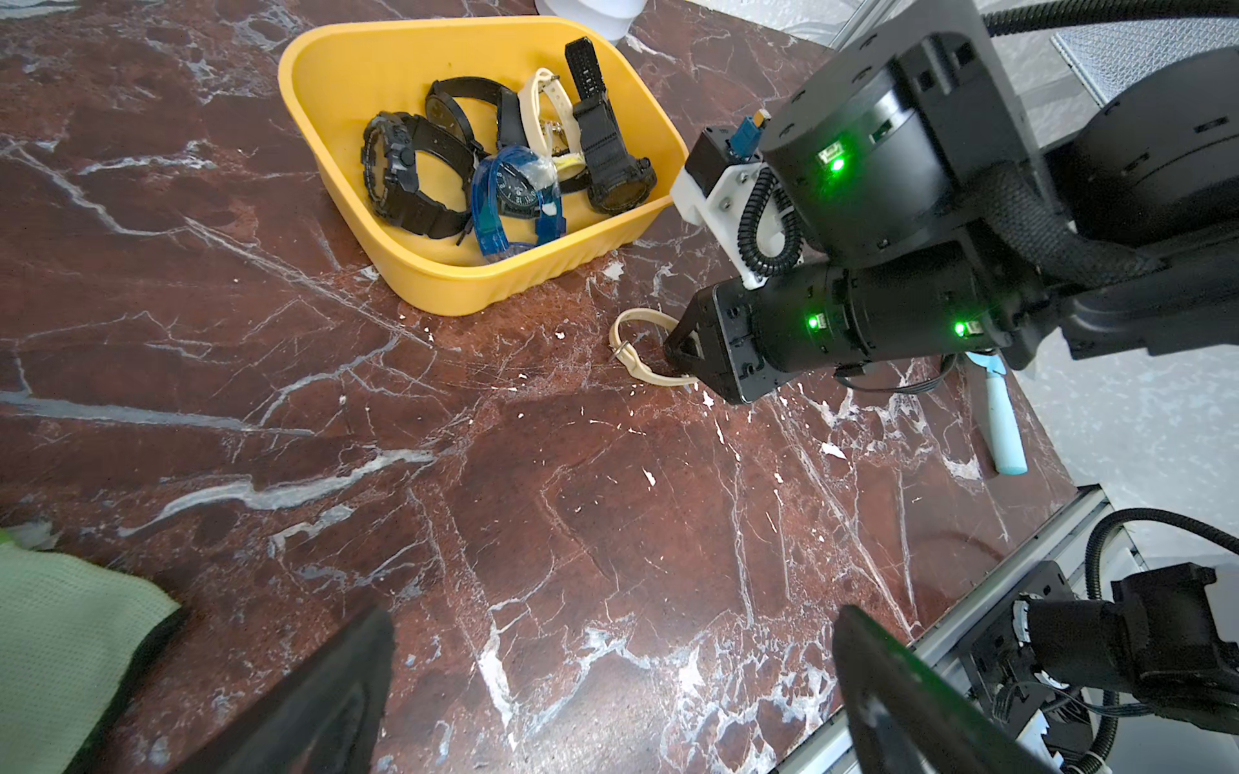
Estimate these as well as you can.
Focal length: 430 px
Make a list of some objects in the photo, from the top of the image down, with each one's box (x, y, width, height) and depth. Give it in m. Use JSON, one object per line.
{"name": "yellow plastic bin", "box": [279, 17, 408, 299], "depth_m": 0.253}
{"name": "black wristwatch", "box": [565, 37, 92, 178], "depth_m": 0.320}
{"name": "white wristwatch", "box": [519, 68, 65, 98], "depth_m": 0.299}
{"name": "black wristwatch", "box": [425, 77, 102, 82], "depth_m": 0.294}
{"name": "black wristwatch", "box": [361, 112, 115, 127], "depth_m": 0.246}
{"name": "blue wristwatch", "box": [470, 146, 97, 117], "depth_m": 0.310}
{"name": "black wristwatch", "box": [497, 169, 94, 50], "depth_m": 0.310}
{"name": "beige wristwatch", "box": [609, 308, 89, 79], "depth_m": 0.322}
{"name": "light blue handled tool", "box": [967, 352, 61, 123], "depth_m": 0.479}

